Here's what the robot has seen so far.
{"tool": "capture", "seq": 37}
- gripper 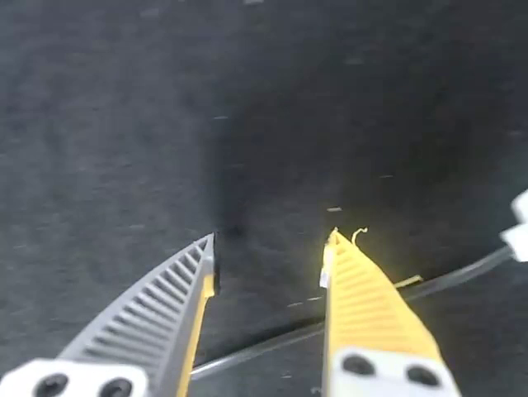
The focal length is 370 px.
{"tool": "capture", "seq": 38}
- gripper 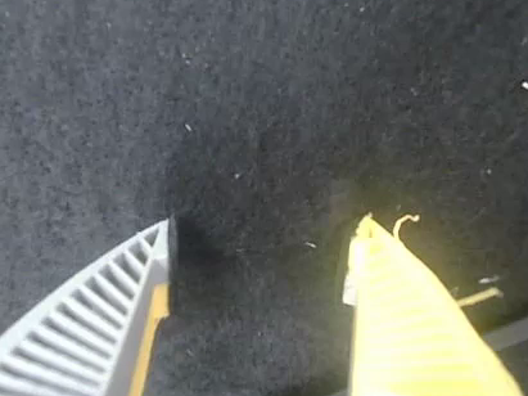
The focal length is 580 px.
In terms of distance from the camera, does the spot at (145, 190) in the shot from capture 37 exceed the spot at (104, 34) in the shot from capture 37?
Yes.

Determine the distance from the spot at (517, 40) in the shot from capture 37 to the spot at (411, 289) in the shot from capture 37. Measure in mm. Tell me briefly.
Estimated: 90 mm.

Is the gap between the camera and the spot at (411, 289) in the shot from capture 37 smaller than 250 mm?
Yes.

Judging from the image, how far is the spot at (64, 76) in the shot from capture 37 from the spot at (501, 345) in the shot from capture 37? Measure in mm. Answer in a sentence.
I'd say 194 mm.

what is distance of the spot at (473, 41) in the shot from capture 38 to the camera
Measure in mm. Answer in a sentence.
I'd say 112 mm.

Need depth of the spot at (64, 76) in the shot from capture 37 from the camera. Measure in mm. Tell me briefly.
Close to 104 mm.

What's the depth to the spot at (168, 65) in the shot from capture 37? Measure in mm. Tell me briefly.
Looks like 104 mm.

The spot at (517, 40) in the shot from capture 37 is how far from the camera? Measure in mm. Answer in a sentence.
Its depth is about 106 mm.

